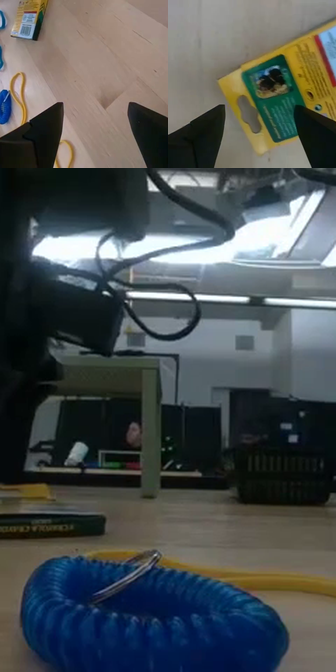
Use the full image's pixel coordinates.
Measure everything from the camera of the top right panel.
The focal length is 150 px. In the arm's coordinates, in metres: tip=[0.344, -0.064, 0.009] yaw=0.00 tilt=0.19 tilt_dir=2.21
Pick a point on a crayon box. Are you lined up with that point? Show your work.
Crayon box: at (314, 79)
Spot straight below the gripper: (259, 107)
Gap right in the image ≈ 0.038 m
Gap up in the image ≈ 0.023 m
Image right, in the arm's axes = (cos(yaw), sin(yaw)) = (cos(0.00), sin(0.00)) = (1.000, 0.000)
Image up, in the arm's axes = (-sin(yaw), cos(yaw)) = (0.000, 1.000)
Move = gap right * image right + gap up * image up = 0.038 * (1.000, 0.000) + 0.023 * (0.000, 1.000) = (0.038, 0.023) m
Target = tip + move = (0.344, -0.064) + (0.038, 0.023) = (0.382, -0.041) m
Distance to move = sqrt(0.038^2 + 0.023^2) = 0.044 m
Lined up (within 0.02 m)? 0.044 >= 0.02, so no
